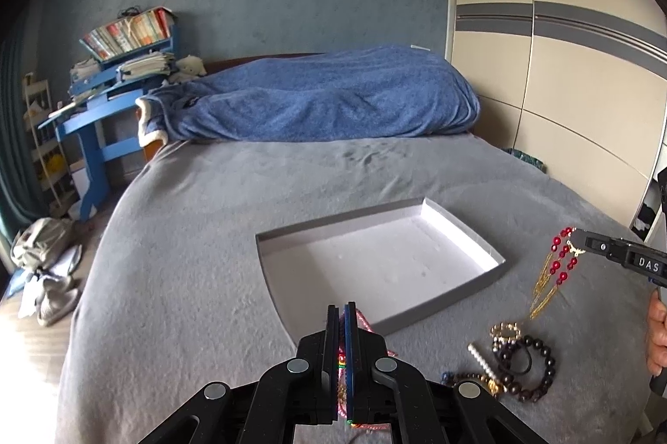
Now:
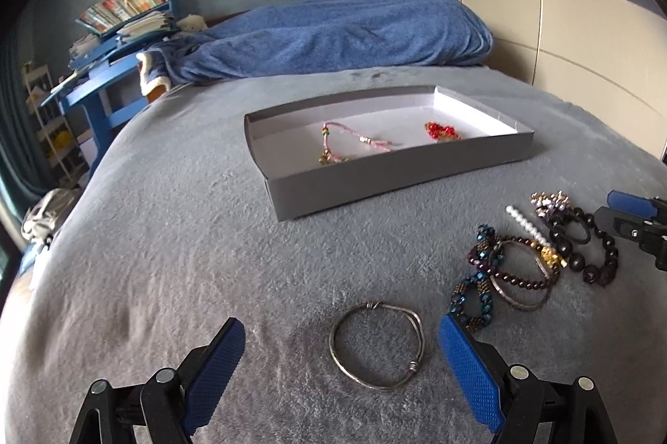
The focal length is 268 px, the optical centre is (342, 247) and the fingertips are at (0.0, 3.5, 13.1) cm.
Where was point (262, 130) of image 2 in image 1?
[270, 248]
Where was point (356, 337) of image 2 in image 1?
out of view
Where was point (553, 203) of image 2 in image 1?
[506, 340]
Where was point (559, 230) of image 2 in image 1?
[505, 364]
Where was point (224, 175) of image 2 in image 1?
[243, 302]
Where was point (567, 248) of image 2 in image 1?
[508, 378]
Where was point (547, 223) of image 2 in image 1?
[498, 357]
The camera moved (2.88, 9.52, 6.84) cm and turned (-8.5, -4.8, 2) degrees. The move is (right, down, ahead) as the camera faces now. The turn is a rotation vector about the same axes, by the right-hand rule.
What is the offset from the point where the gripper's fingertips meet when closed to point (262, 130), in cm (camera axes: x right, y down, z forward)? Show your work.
Match in image 1: (270, 248)
Lens distortion: too large to triangulate
Depth by eye ≈ 30.0 cm
Right of the camera ≈ -10.0 cm
Down from the camera ≈ -14.6 cm
From the fingertips = (right, down, depth) - fingertips = (-10.0, -14.6, 30.0) - (0.0, 3.5, 13.1) = (-10.0, -18.1, 16.9) cm
Would the fingertips close on that exact spot? no
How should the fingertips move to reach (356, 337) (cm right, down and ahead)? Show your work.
Match in image 1: out of view, so can't triangulate
Depth by eye ≈ 12.6 cm
Right of the camera ≈ 0.7 cm
Down from the camera ≈ 4.4 cm
From the fingertips = (right, down, depth) - fingertips = (0.7, 4.4, 12.6) - (0.0, 3.5, 13.1) = (0.7, 0.9, -0.5) cm
Would the fingertips close on that exact spot? yes
